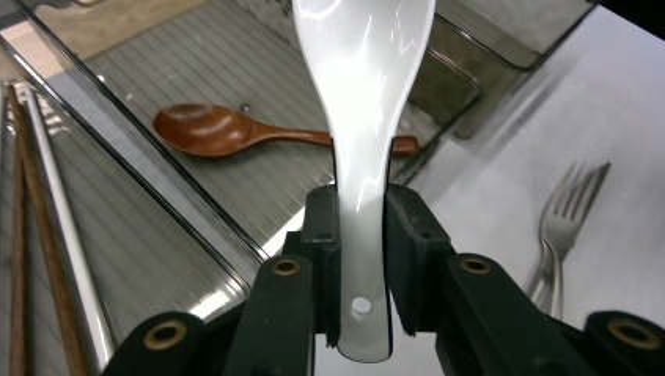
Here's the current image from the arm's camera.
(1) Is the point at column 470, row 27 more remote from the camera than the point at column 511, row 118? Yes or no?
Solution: Yes.
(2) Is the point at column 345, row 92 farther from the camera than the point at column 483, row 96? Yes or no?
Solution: No.
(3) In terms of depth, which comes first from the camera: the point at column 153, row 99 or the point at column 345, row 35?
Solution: The point at column 345, row 35.
